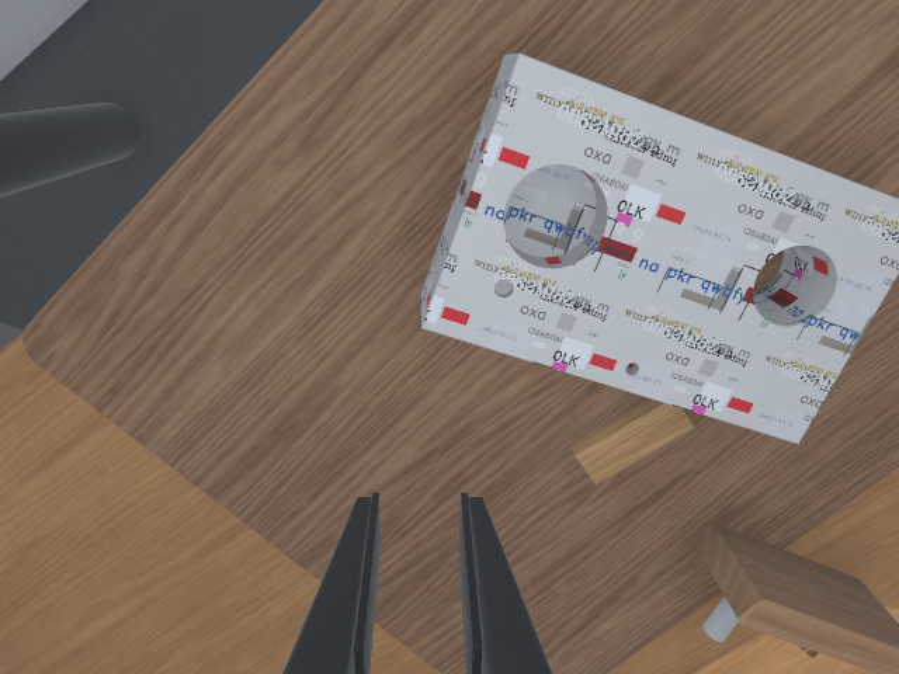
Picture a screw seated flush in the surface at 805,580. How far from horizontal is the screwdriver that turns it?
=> 0 deg
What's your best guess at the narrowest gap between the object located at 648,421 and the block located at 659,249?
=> 8 mm
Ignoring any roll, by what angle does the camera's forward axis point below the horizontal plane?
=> 69 deg
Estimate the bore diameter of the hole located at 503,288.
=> 9 mm
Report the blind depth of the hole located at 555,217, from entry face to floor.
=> 20 mm
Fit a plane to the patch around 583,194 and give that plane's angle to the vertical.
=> 90 deg
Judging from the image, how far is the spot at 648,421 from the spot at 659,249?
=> 117 mm
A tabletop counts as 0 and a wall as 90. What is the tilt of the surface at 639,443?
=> 0 deg
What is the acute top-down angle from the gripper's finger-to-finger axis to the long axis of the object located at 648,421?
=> 35 deg
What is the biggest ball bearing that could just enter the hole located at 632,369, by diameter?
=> 6 mm
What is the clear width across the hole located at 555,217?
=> 47 mm
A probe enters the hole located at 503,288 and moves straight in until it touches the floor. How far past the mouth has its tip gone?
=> 5 mm
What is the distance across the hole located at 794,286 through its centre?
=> 40 mm
